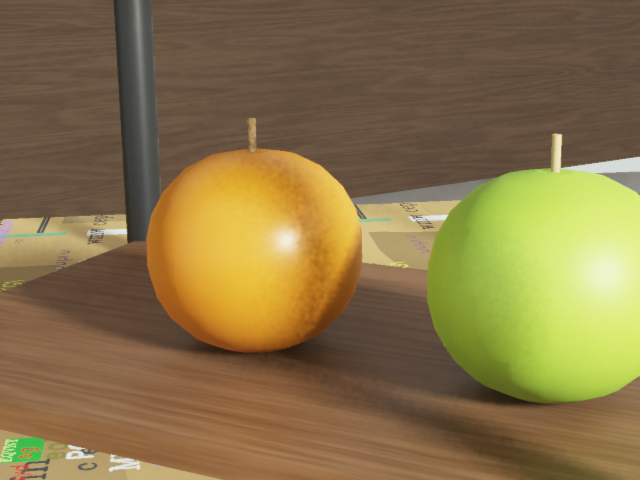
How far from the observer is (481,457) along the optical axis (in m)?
0.270

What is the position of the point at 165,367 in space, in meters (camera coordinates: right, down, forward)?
(-0.047, 0.039, 0.333)

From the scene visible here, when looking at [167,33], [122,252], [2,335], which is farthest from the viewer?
[167,33]

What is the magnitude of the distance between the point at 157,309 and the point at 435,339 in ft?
0.336

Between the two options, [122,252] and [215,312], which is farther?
[122,252]

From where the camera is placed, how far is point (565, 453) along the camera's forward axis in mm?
271

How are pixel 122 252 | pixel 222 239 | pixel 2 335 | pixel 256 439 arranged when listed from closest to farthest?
1. pixel 256 439
2. pixel 222 239
3. pixel 2 335
4. pixel 122 252

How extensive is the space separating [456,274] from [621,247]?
0.042m

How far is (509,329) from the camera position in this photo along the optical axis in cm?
27.5

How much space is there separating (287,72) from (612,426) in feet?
13.251

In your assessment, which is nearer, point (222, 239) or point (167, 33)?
point (222, 239)

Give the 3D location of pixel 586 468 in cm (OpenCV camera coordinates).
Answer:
(6.5, 5.5, 26.3)

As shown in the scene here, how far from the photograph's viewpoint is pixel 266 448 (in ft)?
0.907

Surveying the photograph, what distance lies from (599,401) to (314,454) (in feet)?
0.281

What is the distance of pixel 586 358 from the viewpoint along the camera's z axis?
274 millimetres

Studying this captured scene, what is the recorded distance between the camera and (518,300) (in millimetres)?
273

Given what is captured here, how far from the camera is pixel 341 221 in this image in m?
0.327

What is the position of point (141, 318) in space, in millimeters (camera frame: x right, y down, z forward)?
(-62, 27, 380)

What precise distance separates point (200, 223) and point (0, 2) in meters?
3.553

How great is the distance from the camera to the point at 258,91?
4207 mm

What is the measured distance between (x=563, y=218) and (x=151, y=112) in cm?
24.9

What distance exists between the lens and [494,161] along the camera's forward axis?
4.920 m
